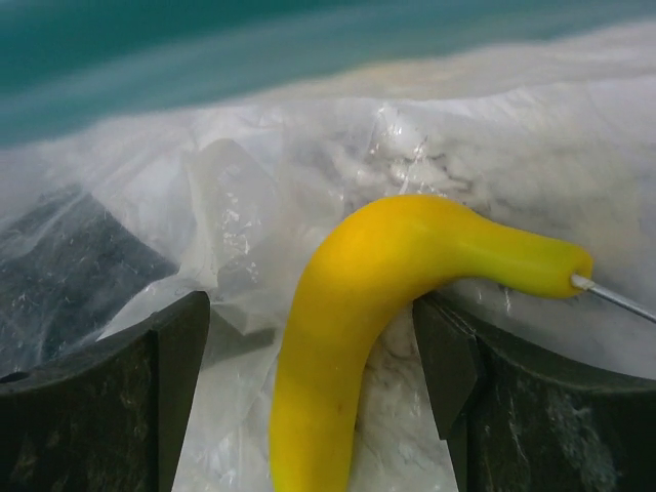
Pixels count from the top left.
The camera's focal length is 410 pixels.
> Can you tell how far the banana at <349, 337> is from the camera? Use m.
0.140 m
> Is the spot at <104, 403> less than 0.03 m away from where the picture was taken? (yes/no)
no
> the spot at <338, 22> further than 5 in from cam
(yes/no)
yes
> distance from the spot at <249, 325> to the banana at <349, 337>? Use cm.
6.8 cm
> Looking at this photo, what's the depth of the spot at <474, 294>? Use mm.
141 mm
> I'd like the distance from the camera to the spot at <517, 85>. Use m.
0.131 m
